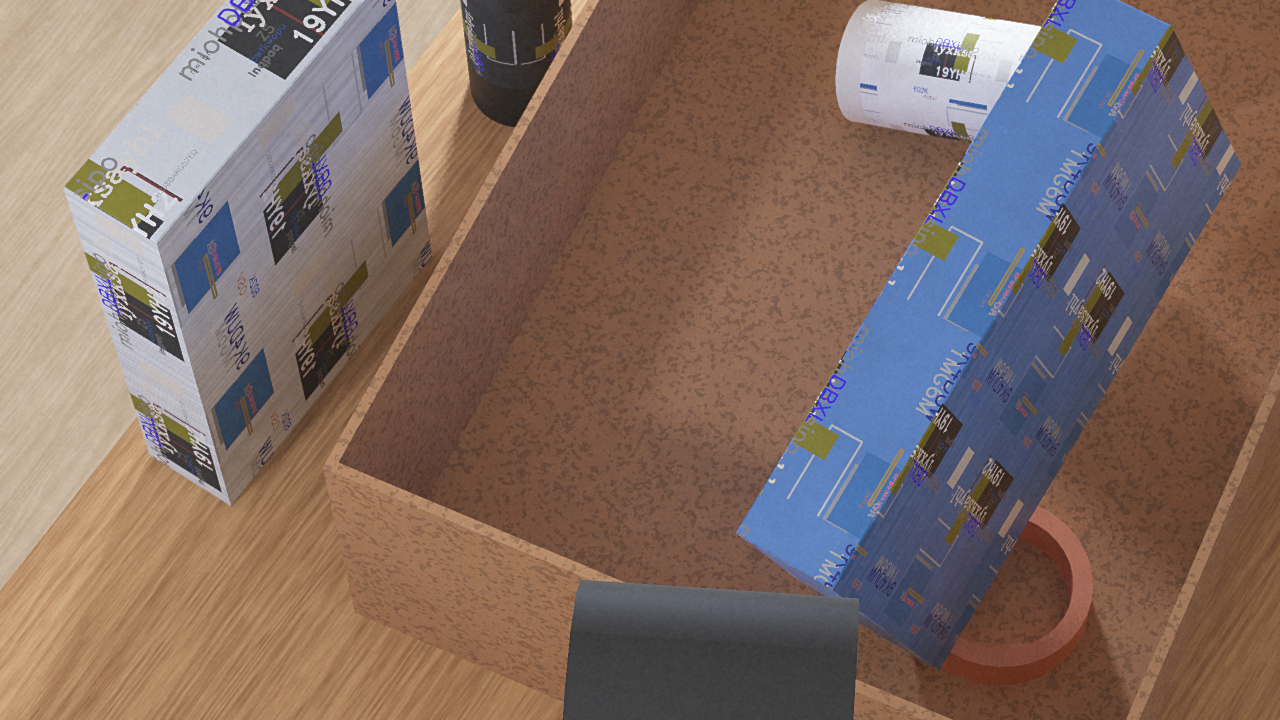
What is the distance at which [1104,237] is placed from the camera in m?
1.62

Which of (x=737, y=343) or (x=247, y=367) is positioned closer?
(x=247, y=367)

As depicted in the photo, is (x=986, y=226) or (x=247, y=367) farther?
(x=247, y=367)

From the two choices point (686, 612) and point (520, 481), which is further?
point (520, 481)

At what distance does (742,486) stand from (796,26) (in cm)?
29.3

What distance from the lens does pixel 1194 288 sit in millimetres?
1853

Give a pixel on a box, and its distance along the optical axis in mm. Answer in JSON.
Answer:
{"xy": [1000, 328], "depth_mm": 1563}

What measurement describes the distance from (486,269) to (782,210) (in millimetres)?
214

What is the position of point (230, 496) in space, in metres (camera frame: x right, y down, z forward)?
(-0.216, 0.072, 1.795)

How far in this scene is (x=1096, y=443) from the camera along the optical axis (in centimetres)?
180.9

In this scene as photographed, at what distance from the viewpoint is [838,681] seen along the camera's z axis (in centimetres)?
126.9

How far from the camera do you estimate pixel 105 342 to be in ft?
9.16

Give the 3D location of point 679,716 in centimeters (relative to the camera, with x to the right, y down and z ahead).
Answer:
(1.5, 13.3, 126.7)

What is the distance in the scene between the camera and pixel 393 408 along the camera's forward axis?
1678mm

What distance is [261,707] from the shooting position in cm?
174.9

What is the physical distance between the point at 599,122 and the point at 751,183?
102 millimetres

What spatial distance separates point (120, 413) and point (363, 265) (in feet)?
3.32

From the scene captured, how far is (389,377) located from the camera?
1651 mm
